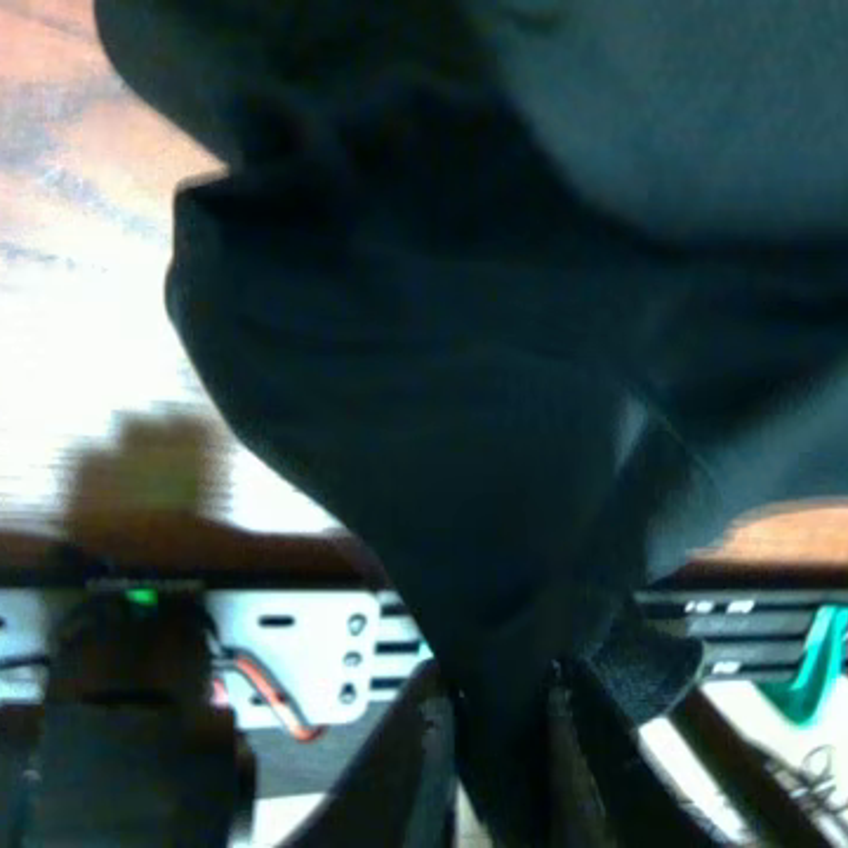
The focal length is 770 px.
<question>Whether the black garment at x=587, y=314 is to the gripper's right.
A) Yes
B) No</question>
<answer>A)</answer>
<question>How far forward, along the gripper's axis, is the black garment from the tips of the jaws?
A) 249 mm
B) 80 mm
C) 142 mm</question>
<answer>A)</answer>
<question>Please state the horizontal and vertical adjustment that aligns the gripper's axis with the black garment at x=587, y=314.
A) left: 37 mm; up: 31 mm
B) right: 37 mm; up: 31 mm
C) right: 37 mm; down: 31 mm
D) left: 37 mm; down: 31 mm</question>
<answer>C)</answer>
